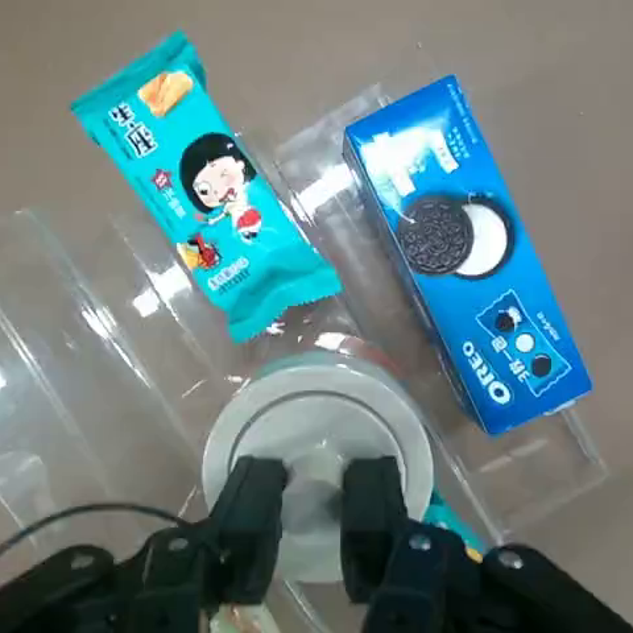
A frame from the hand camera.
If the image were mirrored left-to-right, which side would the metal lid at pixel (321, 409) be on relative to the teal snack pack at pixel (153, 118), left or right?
Left
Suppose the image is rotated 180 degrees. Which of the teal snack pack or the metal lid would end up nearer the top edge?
The metal lid
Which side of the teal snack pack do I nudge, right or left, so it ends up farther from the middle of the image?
Right
